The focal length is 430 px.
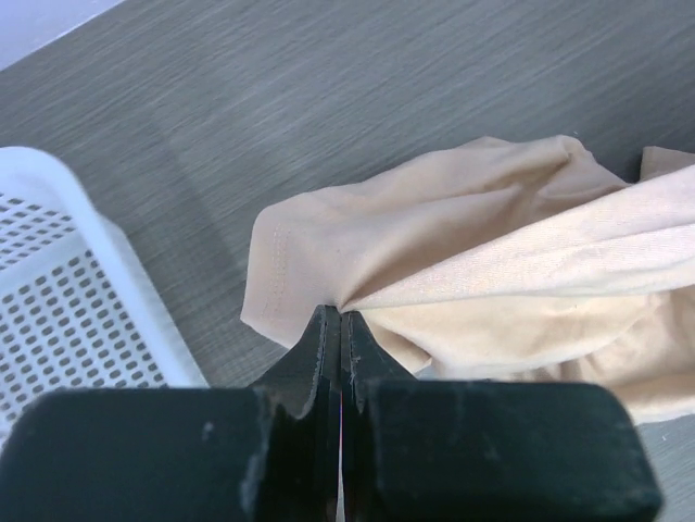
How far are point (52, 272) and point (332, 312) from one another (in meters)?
0.312

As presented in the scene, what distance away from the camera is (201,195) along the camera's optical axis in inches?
13.47

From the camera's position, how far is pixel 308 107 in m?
0.339

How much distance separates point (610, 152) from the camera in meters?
0.343

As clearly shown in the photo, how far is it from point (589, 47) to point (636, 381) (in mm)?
258

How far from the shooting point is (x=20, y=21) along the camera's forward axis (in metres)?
0.307

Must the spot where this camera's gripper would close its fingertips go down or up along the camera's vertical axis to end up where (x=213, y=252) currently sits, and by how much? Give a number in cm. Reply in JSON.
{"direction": "up", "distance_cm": 2.7}

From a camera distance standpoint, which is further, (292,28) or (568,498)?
(292,28)

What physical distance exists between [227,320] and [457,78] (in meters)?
0.269

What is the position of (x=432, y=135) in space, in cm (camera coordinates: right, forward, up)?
(6.7, 34.1, 10.3)

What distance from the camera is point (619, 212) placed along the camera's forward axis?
0.609 ft

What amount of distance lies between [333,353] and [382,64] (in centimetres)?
30.1

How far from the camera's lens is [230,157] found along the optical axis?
1.118ft

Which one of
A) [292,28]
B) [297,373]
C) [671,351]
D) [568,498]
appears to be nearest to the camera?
[568,498]

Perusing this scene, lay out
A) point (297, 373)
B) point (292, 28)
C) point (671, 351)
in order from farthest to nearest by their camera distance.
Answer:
point (292, 28) → point (671, 351) → point (297, 373)

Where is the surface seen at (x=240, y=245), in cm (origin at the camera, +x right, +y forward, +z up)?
(-8.7, 34.5, 1.5)

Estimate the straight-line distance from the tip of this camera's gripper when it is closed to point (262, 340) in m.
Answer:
0.216

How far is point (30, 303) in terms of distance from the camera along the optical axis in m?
0.341

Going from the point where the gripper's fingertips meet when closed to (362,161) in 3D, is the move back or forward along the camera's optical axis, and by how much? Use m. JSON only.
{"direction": "forward", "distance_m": 0.193}

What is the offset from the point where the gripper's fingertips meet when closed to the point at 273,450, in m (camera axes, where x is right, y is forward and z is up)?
(-0.003, -0.112, 0.002)

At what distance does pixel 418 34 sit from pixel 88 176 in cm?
28.8

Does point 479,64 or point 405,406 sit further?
point 479,64

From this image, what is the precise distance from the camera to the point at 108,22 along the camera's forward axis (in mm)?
334

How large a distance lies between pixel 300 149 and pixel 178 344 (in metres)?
0.179

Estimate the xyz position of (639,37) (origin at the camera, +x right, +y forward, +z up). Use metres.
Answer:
(0.233, 0.338, 0.181)

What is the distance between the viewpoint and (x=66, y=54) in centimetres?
33.5

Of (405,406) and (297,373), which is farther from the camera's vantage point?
(297,373)
